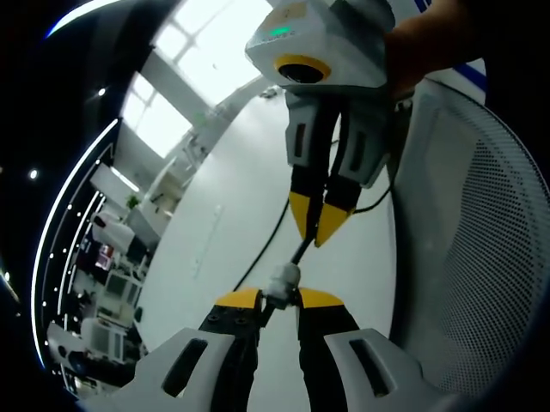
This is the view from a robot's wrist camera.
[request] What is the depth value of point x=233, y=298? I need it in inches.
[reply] ~3.6 inches
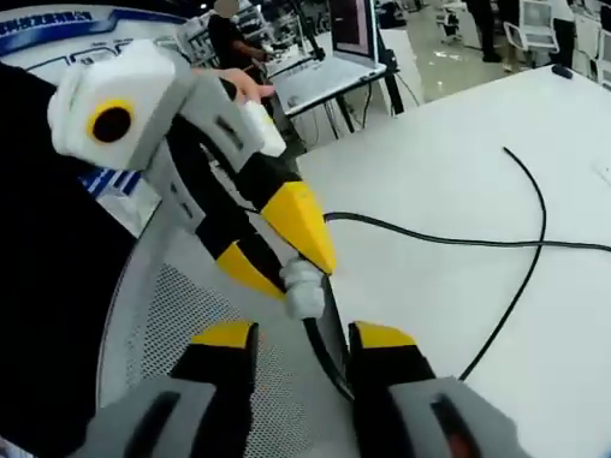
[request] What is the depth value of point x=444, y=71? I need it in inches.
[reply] ~91.0 inches
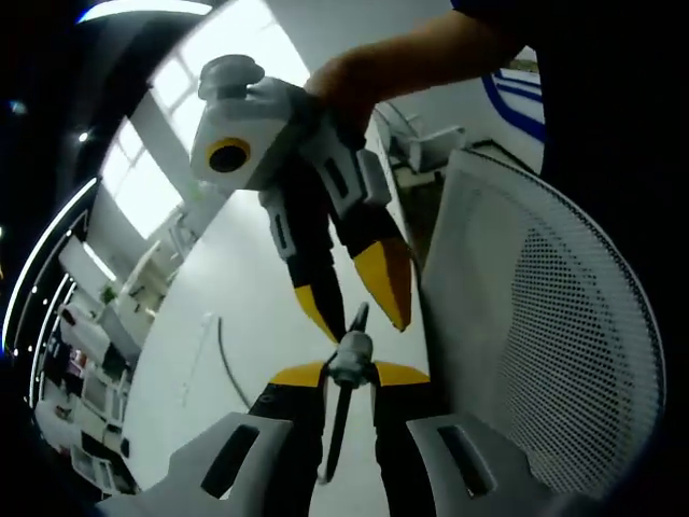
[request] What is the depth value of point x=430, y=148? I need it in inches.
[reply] ~43.7 inches
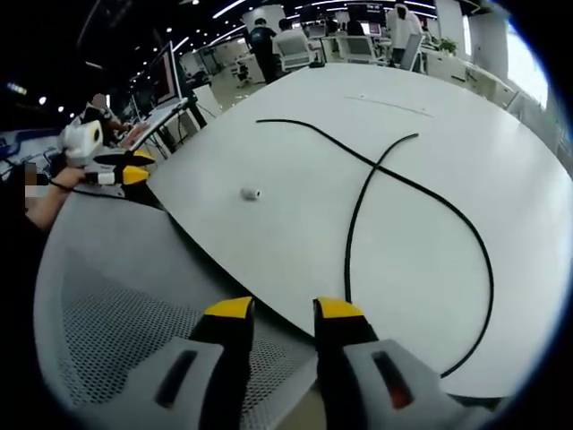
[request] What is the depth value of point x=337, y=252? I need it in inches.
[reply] ~9.0 inches
